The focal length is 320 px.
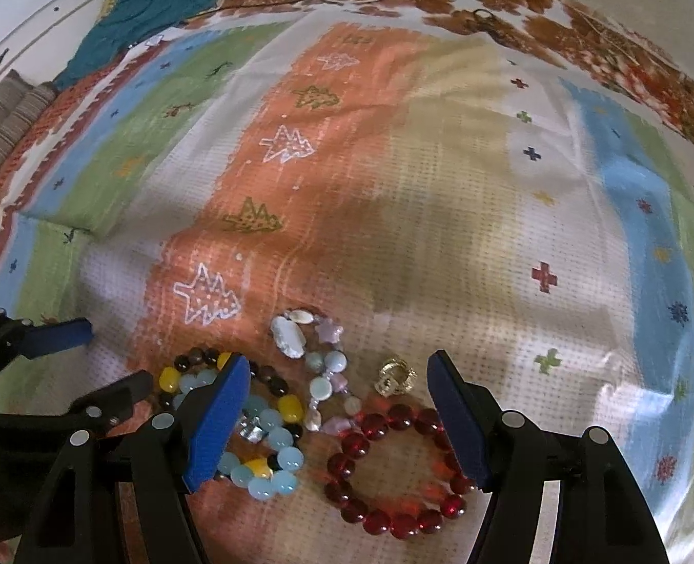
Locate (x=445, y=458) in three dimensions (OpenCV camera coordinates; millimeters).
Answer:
(48, 86, 132)

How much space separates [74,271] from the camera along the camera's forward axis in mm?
169

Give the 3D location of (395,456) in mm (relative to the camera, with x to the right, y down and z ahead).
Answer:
(24, 84, 134)

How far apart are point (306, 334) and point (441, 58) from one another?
32.1cm

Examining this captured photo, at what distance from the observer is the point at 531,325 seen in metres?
0.15

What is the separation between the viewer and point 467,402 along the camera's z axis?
0.09m

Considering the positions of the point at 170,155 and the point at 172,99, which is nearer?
the point at 170,155

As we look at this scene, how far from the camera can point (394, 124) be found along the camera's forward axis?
0.741ft

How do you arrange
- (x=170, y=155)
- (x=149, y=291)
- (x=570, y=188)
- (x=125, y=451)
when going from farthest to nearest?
1. (x=170, y=155)
2. (x=570, y=188)
3. (x=149, y=291)
4. (x=125, y=451)

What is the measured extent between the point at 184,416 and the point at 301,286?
0.10m

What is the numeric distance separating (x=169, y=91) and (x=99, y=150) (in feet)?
0.35

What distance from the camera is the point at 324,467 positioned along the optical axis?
0.14 meters

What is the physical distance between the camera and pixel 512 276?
0.548 feet

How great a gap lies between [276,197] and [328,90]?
0.13m

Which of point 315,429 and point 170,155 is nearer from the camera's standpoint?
point 315,429

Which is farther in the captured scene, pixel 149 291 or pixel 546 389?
pixel 149 291

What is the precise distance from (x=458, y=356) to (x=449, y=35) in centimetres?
41.5

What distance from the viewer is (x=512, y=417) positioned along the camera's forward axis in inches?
2.95

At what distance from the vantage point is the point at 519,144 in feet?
0.70

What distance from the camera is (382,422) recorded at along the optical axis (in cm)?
13.9

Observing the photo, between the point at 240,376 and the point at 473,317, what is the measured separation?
116 mm

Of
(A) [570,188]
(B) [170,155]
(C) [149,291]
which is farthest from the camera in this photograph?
(B) [170,155]

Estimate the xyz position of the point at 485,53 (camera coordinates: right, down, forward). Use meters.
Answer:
(0.165, -0.271, 0.274)
